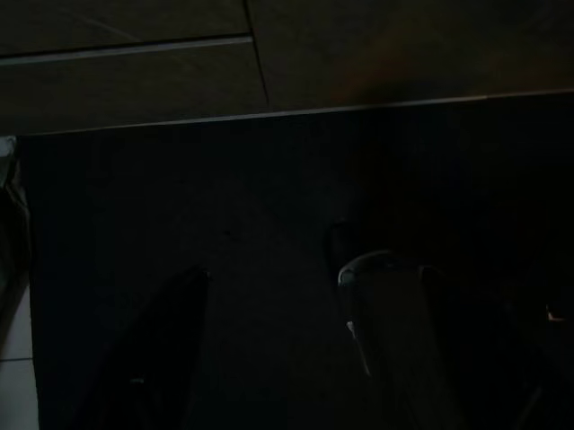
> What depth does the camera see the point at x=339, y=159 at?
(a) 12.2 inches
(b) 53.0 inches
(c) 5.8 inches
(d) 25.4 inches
(d)
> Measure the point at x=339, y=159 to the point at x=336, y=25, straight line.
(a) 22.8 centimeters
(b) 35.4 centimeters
(b)
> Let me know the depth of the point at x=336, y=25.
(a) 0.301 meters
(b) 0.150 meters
(a)
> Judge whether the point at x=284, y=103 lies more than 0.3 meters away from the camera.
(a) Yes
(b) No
(a)
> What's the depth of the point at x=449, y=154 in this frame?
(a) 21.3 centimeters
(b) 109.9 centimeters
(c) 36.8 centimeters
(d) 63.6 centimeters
(d)
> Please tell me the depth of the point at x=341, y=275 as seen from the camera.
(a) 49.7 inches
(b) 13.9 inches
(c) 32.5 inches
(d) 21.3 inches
(b)
